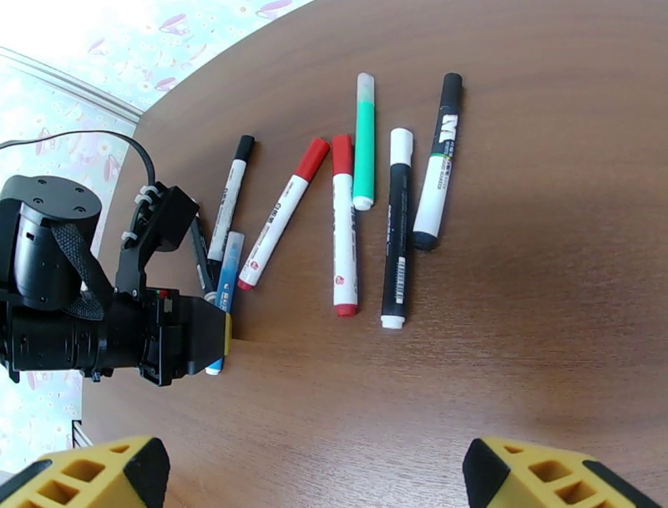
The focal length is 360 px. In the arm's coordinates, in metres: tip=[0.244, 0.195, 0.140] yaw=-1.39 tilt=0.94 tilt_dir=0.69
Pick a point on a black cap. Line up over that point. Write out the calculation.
Black cap: at (452, 84)
Spot straight below the gripper: (448, 414)
Gap right in the image ≈ 0.043 m
Gap up in the image ≈ 0.227 m
Image right, in the arm's axes = (cos(yaw), sin(yaw)) = (cos(-1.39), sin(-1.39)) = (0.180, -0.984)
Image up, in the arm's axes = (-sin(yaw), cos(yaw)) = (0.984, 0.180)
Move = gap right × image right + gap up × image up = 0.043 × (0.180, -0.984) + 0.227 × (0.984, 0.180) = (0.231, -0.001) m
Target = tip + move = (0.244, 0.195) + (0.231, -0.001) = (0.475, 0.194) m
Length of the move = √(0.231² + (-0.001)²) = 0.231 m
Already lined up (within 0.02 m)? 0.231 ≥ 0.02, so no
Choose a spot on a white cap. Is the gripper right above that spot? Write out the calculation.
White cap: at (402, 146)
Spot straight below the gripper: (448, 414)
Gap right in the image ≈ -0.008 m
Gap up in the image ≈ 0.182 m
Image right, in the arm's axes = (cos(yaw), sin(yaw)) = (cos(-1.39), sin(-1.39)) = (0.180, -0.984)
Image up, in the arm's axes = (-sin(yaw), cos(yaw)) = (0.984, 0.180)
Move = gap right × image right + gap up × image up = -0.008 × (0.180, -0.984) + 0.182 × (0.984, 0.180) = (0.178, 0.041) m
Target = tip + move = (0.244, 0.195) + (0.178, 0.041) = (0.422, 0.236) m
Length of the move = √(0.178² + 0.041²) = 0.183 m
Lined up (within 0.02 m)? 0.183 ≥ 0.02, so no
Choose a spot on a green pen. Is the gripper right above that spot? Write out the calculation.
Green pen: at (364, 142)
Spot straight below the gripper: (448, 414)
Gap right in the image ≈ -0.038 m
Gap up in the image ≈ 0.199 m
Image right, in the arm's axes = (cos(yaw), sin(yaw)) = (cos(-1.39), sin(-1.39)) = (0.180, -0.984)
Image up, in the arm's axes = (-sin(yaw), cos(yaw)) = (0.984, 0.180)
Move = gap right × image right + gap up × image up = -0.038 × (0.180, -0.984) + 0.199 × (0.984, 0.180) = (0.189, 0.073) m
Target = tip + move = (0.244, 0.195) + (0.189, 0.073) = (0.433, 0.268) m
Length of the move = √(0.189² + 0.073²) = 0.203 m
Lined up (within 0.02 m)? 0.203 ≥ 0.02, so no
